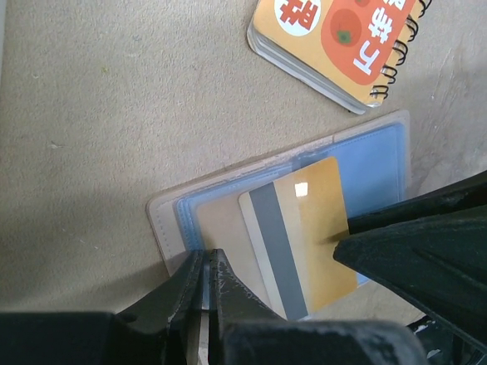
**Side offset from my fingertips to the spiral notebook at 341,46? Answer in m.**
right by 0.062

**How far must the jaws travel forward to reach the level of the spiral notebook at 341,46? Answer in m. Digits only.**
0.069

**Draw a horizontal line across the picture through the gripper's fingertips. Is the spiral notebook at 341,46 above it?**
yes

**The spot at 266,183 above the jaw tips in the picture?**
yes

